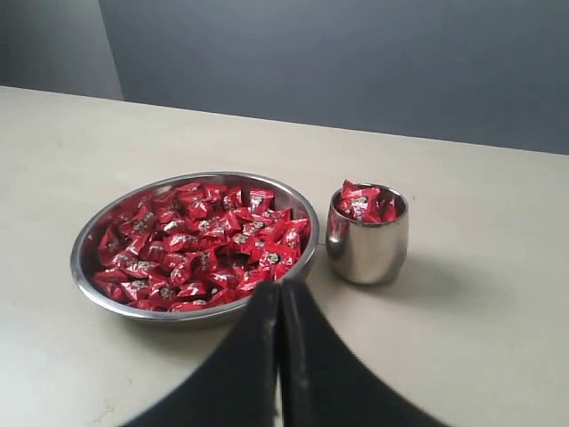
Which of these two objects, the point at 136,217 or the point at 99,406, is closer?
the point at 99,406

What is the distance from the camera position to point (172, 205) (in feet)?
1.64

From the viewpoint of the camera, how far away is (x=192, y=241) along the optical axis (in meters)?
0.45

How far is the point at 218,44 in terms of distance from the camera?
3.470 ft

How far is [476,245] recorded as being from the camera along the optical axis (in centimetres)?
44.8

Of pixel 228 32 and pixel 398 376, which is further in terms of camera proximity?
pixel 228 32

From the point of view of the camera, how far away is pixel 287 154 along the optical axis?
64.0cm

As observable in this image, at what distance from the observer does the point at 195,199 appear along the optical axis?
0.50m

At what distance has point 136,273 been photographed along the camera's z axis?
1.314 ft

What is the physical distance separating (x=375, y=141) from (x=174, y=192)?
0.32 metres

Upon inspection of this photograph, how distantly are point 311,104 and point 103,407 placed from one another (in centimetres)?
81.9

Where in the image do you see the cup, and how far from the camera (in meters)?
(366,250), 0.371 meters

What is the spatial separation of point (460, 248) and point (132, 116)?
1.977 ft

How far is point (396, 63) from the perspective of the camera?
35.15 inches

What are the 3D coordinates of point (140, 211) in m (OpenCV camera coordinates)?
(-0.153, 0.017, 0.471)

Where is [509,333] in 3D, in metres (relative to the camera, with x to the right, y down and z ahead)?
(0.181, 0.110, 0.354)

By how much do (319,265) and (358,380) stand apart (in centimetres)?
36.2

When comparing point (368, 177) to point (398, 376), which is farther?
point (368, 177)

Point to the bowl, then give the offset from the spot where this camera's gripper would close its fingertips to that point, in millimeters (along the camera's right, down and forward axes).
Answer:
(84, 245), offset (-186, 15, 295)
